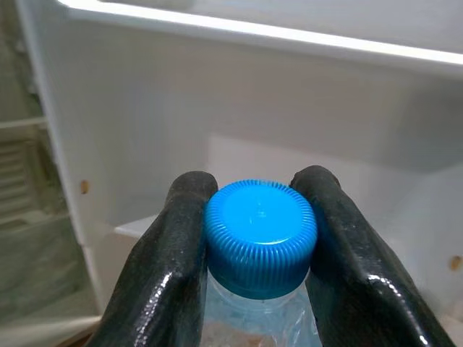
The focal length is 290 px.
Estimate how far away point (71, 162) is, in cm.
24.9
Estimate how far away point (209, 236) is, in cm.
6.9
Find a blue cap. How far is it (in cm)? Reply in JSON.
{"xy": [261, 227], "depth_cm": 7.0}
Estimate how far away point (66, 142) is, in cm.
23.8
